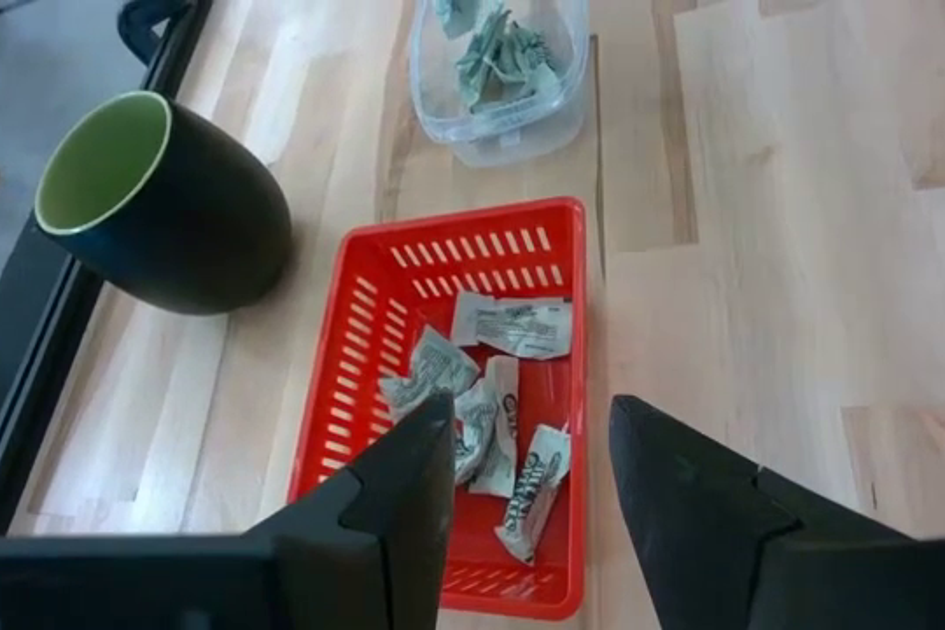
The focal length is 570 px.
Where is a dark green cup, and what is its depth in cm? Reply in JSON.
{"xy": [160, 203], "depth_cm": 26.0}
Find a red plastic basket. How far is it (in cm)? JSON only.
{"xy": [506, 251], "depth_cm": 25.3}
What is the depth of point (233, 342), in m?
0.337
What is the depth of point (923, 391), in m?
0.206
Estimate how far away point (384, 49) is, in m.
0.405
